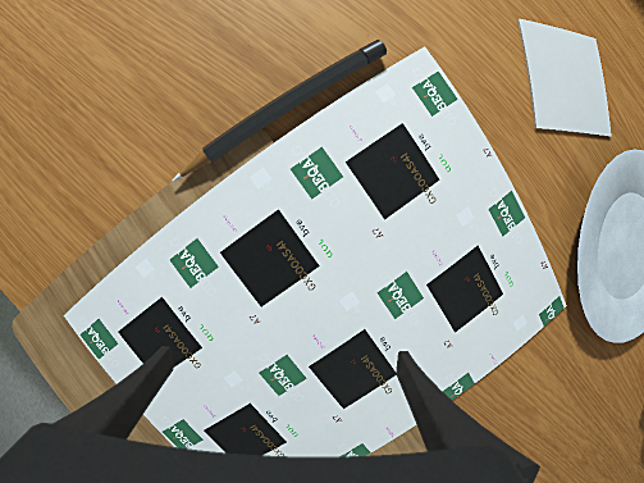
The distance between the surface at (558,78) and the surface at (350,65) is 160mm.
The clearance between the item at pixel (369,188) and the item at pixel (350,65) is 8mm.
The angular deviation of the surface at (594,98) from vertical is 90°.
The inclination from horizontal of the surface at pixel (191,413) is 0°.
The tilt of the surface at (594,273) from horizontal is 21°.
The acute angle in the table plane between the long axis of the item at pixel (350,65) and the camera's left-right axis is 33°.
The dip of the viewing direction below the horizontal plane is 82°.
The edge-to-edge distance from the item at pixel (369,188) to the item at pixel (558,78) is 42mm.
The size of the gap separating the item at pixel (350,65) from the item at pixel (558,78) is 107mm.
